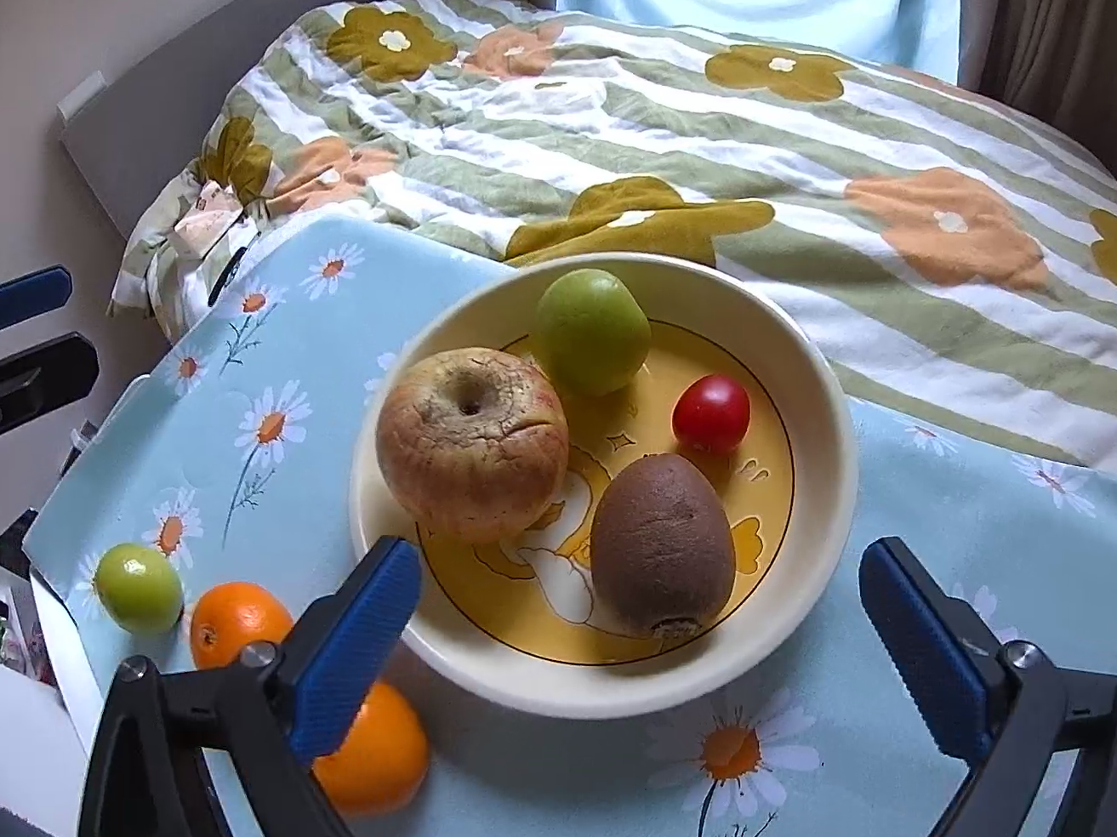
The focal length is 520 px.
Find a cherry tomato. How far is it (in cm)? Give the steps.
Pixel: (711, 412)
Edges: (702, 451), (721, 374)
Span in the image = sqrt((721 - 702)**2 + (451 - 374)**2) = 79 px
True span ~ 3.2 cm
Depth = focal length * true span / span in the image = 520 * 3.2 / 79 = 21.1 cm
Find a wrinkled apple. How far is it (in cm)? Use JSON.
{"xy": [470, 445], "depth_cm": 15.6}
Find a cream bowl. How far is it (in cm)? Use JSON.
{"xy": [839, 477], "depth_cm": 17.7}
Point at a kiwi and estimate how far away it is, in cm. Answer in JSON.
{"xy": [663, 545], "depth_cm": 16.0}
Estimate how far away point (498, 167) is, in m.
0.705
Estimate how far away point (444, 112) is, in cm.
84.3
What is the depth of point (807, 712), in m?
0.160
